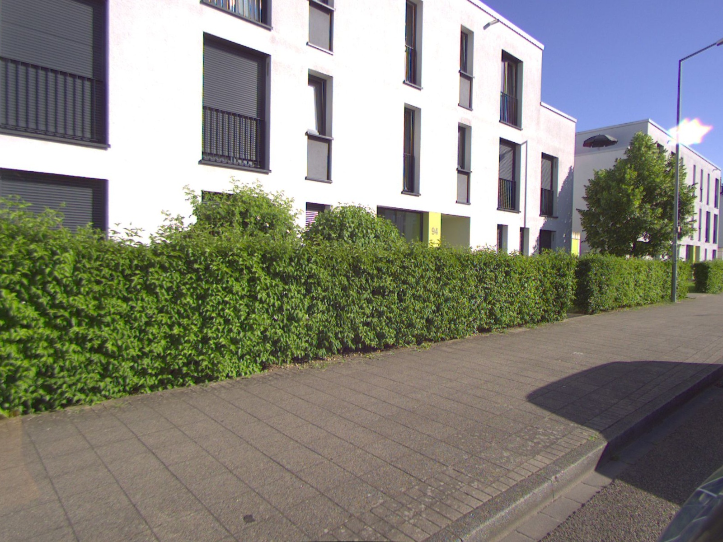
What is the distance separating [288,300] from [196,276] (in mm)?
1156

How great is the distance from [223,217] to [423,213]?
25.6 feet

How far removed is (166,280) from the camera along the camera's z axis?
4.37 metres

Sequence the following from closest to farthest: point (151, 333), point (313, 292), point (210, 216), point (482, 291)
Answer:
1. point (151, 333)
2. point (313, 292)
3. point (210, 216)
4. point (482, 291)

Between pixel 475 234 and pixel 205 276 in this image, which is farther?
pixel 475 234

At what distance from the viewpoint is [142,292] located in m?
4.30

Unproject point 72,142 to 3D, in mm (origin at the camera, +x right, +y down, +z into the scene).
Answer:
(-4492, -1930, 6859)

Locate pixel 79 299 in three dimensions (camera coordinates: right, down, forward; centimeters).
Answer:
(-244, 23, 382)

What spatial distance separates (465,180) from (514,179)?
3059 mm

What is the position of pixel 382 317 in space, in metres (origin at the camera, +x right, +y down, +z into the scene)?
(0.30, 0.65, 6.58)

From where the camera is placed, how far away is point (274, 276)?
527cm

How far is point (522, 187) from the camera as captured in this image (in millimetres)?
16078

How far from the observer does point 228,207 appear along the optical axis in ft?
20.0

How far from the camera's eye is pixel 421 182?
12439 mm

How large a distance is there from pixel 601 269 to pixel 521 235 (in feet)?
15.0

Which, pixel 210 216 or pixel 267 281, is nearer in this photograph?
pixel 267 281

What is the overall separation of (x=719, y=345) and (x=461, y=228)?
25.1ft

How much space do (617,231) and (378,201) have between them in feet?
37.2

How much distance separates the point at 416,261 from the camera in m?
6.82

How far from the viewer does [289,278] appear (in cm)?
541

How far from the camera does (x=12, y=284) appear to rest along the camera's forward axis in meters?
3.65

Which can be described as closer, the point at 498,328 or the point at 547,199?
the point at 498,328

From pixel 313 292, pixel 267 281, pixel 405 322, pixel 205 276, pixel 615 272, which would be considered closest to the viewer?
pixel 205 276
